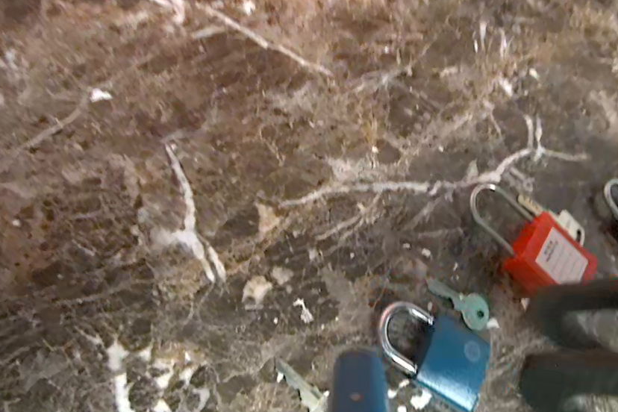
Which way should the camera pan to bring the key near (472,305) to the centre of the view, left or right? right
Is a leftward sweep from the image centre the one that risks meeting the key near (472,305)? no
